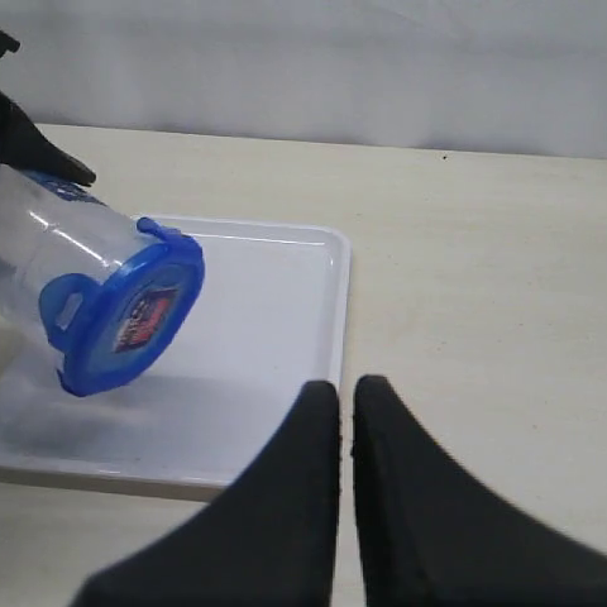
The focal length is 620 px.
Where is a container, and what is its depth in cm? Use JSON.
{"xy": [101, 285], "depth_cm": 25.1}
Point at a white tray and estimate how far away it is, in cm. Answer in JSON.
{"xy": [177, 433], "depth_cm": 36.6}
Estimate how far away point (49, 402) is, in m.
0.381
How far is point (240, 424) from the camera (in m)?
0.374
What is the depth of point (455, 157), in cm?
71.5
